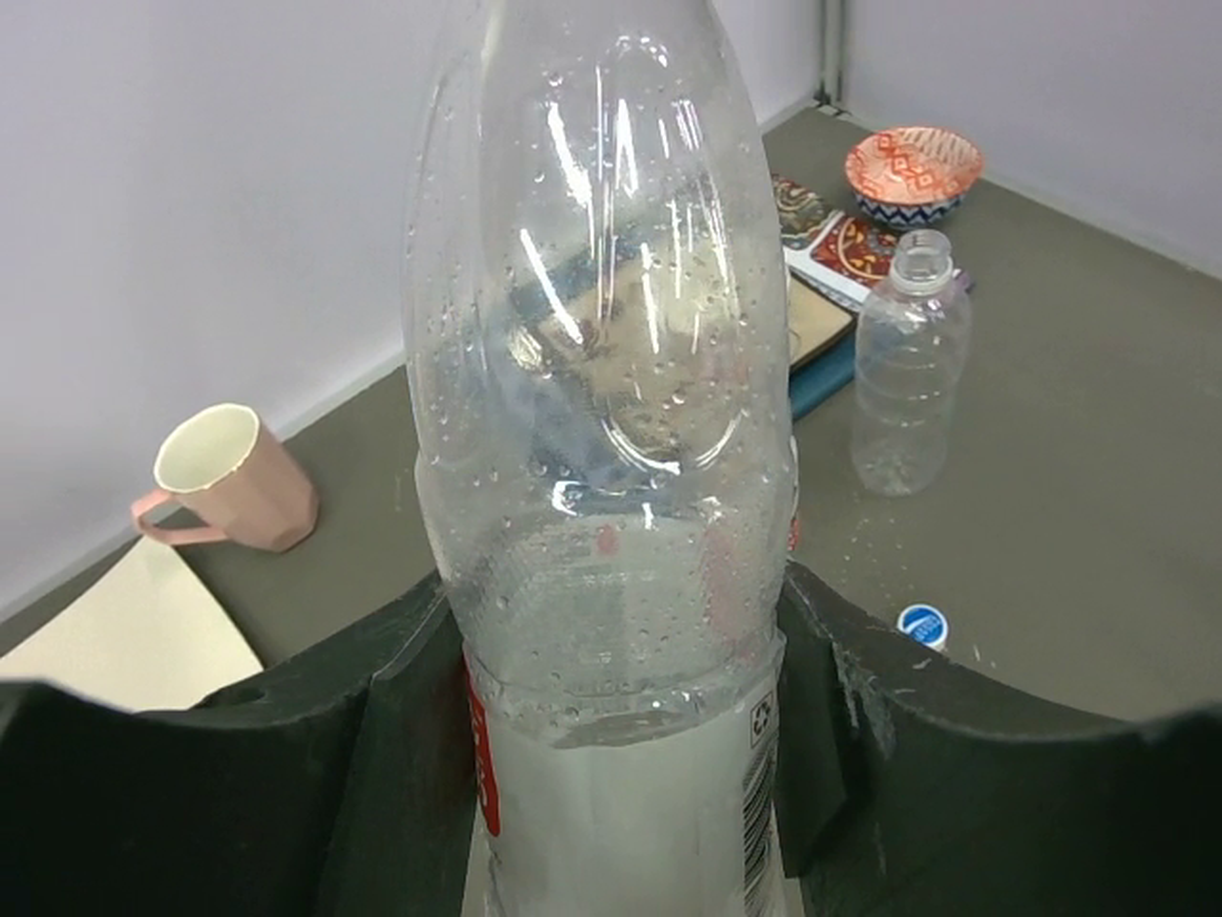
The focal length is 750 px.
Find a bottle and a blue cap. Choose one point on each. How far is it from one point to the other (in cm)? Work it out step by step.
Bottle: pixel (913, 325), depth: about 41.7 cm
Blue cap: pixel (923, 621), depth: about 47.1 cm
Gap across the image: about 18.0 cm
Depth gap = 47.1 - 41.7 = 5.4 cm
Total distance = sqrt(gap across the image^2 + depth gap^2) = sqrt(18.0^2 + 5.4^2) = 18.8 cm
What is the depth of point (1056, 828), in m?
0.047
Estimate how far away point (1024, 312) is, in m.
0.620
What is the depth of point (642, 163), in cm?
8.6
